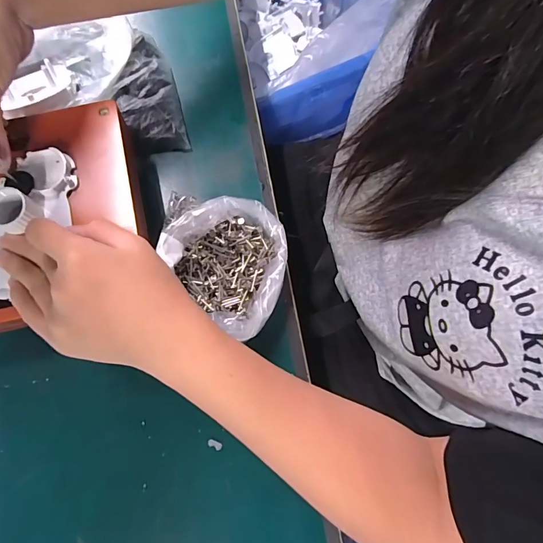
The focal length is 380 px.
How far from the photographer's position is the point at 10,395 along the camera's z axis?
290 millimetres

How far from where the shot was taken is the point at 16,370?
11.56 inches

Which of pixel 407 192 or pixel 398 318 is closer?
pixel 407 192

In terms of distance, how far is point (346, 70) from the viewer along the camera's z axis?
1.907 feet

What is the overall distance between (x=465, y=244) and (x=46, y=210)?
0.274 metres

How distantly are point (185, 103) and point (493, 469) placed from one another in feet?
1.202

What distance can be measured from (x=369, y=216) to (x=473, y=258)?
0.288 ft

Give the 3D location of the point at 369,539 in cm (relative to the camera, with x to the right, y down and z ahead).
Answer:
(5.6, 15.9, 24.5)

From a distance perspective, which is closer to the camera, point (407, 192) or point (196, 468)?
point (407, 192)

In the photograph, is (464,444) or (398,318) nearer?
(464,444)

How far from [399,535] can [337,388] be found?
0.234m

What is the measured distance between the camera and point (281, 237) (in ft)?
1.012

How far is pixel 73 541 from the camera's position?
279 mm

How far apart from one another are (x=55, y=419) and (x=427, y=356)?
28.2 cm

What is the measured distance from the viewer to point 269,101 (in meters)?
0.550

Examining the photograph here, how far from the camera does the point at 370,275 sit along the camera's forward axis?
333 millimetres

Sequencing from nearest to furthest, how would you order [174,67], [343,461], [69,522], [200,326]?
[200,326] → [343,461] → [69,522] → [174,67]

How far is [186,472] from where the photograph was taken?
0.978 ft

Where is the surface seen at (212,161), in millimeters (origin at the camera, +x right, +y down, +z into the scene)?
(-56, -104, 348)

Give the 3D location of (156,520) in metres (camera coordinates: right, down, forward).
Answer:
(-0.089, 0.189, 0.291)

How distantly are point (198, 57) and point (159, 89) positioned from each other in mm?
60

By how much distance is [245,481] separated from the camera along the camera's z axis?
29.9 cm

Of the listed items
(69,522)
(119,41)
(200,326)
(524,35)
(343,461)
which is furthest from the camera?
(119,41)
